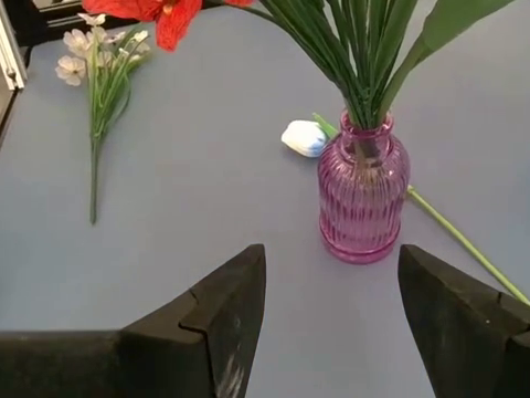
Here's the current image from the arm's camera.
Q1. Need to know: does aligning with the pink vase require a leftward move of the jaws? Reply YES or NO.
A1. NO

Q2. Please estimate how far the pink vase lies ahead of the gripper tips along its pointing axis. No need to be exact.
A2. 11 cm

